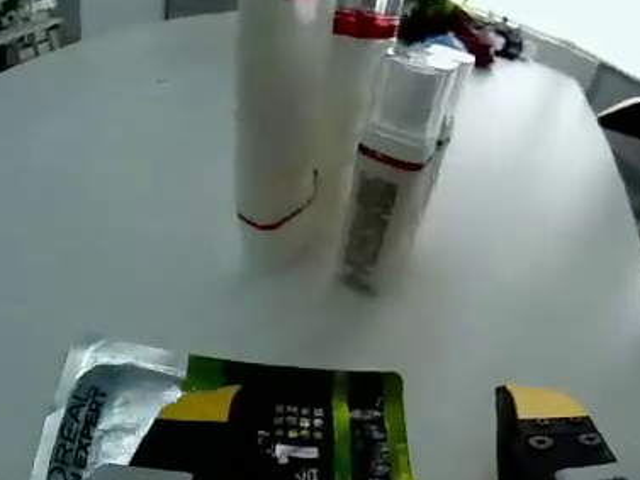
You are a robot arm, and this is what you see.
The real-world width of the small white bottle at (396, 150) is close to 2.9 centimetres.
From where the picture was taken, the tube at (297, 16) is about 10.9 centimetres away.
